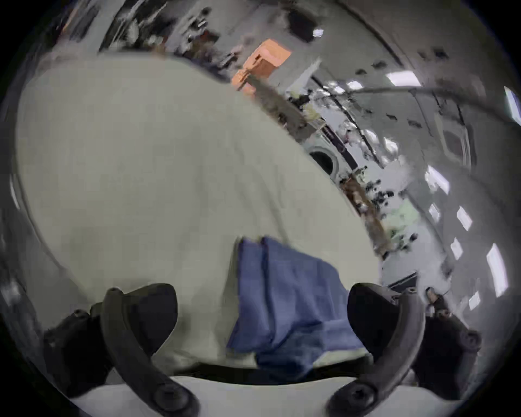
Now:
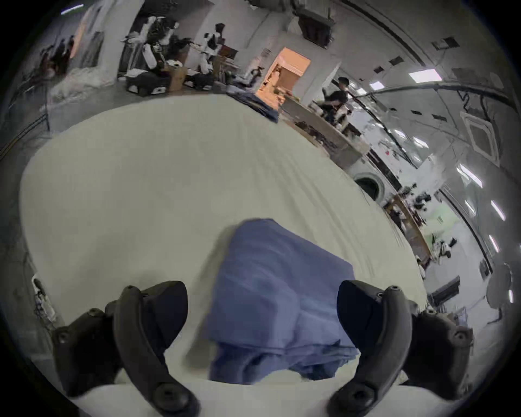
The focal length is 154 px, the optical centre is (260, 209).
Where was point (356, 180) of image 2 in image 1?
[312, 154]
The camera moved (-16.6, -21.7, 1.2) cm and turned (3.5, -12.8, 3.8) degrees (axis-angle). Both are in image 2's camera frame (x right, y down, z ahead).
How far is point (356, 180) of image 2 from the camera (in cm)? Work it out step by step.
Same point in image 1: (312, 154)
Lens distortion: too large to triangulate
Depth by eye ~ 131.4 cm
